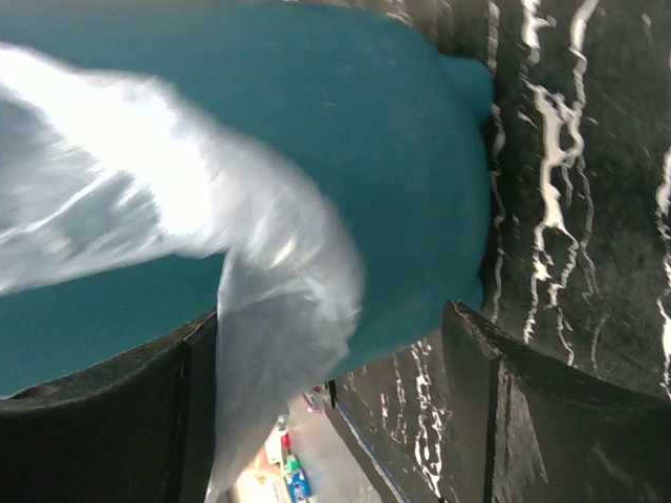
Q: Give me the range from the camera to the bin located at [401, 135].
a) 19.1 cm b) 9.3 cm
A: a)
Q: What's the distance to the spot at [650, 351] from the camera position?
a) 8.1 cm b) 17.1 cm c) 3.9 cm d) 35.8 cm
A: b)
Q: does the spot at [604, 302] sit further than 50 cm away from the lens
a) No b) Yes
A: a)
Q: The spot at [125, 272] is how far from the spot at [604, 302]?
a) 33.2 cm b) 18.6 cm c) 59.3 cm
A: b)
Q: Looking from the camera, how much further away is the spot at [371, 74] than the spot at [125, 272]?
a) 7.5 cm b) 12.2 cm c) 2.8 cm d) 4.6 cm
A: d)
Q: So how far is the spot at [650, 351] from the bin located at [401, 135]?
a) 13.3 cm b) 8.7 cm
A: a)
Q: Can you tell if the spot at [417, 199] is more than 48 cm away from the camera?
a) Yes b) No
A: b)
